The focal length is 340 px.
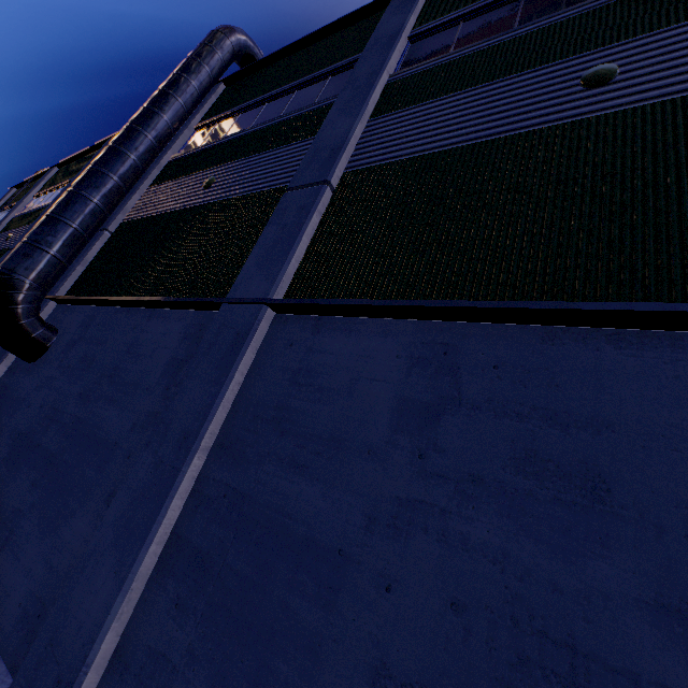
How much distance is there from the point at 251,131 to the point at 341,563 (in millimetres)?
10250

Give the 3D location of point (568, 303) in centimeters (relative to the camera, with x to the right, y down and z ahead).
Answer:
(189, -34, 290)

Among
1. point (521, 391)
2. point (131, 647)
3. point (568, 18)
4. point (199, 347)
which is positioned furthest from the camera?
point (568, 18)

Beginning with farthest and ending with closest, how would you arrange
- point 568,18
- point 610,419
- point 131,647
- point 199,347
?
point 568,18, point 199,347, point 131,647, point 610,419

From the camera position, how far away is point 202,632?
3143 millimetres

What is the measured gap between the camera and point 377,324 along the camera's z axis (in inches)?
159

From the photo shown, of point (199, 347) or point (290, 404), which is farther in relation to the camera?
point (199, 347)

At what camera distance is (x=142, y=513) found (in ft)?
12.8

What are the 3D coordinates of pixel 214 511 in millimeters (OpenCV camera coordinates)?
(-1410, 1819, 3744)

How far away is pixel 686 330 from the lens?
2654 mm

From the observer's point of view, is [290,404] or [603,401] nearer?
[603,401]

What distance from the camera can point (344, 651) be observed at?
2.60 meters

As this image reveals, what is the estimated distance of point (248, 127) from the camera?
31.3 ft

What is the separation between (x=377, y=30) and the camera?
827 centimetres

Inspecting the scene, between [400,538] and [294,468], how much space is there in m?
1.28

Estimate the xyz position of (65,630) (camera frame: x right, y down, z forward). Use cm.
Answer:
(-289, 297, 357)

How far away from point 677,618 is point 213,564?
141 inches

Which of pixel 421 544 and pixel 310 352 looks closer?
pixel 421 544

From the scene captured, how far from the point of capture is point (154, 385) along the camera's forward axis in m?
5.41

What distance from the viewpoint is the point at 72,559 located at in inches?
170

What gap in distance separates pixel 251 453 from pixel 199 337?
2456 millimetres

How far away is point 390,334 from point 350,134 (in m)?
4.43

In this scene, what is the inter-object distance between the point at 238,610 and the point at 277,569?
499 millimetres
